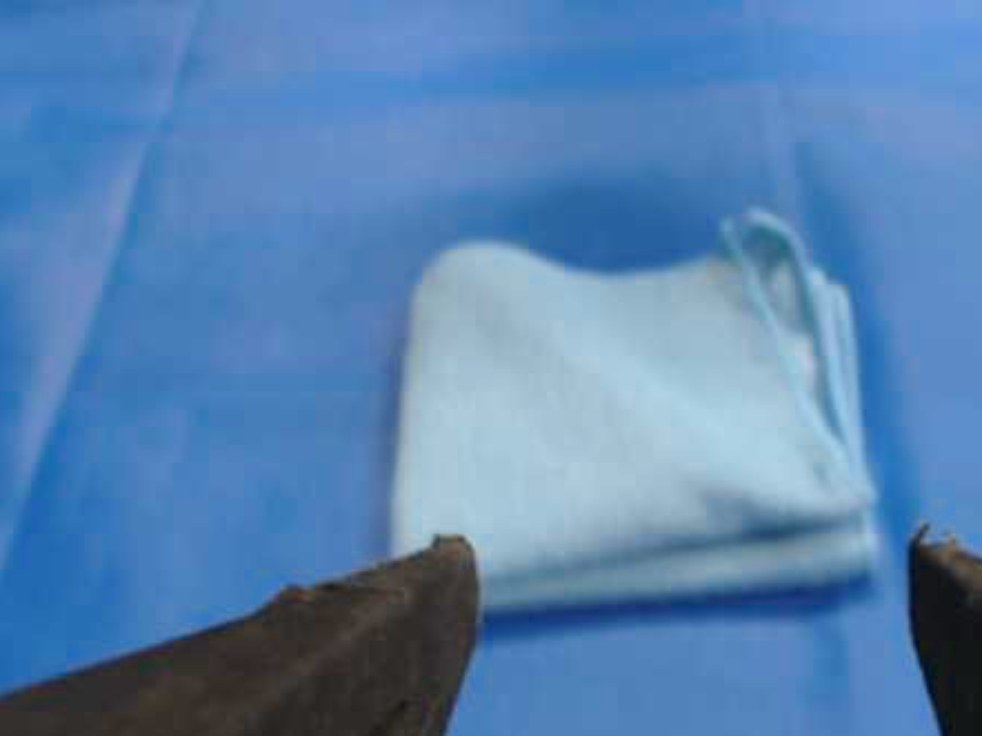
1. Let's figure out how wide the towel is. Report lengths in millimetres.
150 mm
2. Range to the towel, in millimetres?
447 mm
